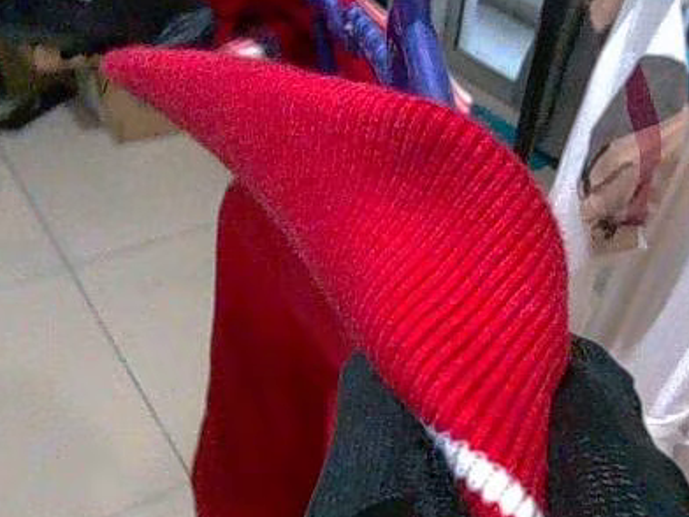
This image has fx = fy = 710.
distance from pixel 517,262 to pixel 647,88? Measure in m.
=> About 0.584 m.
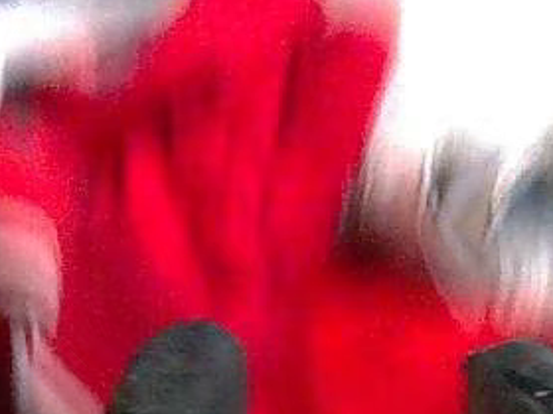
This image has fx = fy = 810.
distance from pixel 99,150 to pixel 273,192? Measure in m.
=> About 0.073 m.
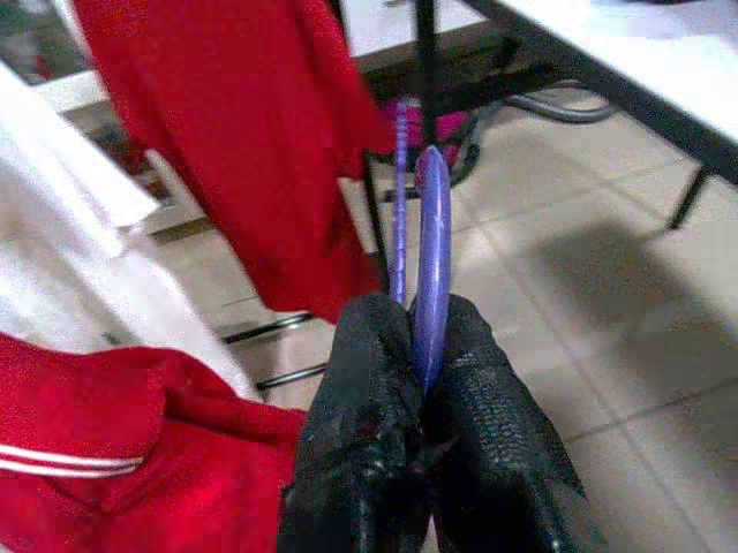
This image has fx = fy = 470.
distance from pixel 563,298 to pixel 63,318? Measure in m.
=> About 0.916 m.
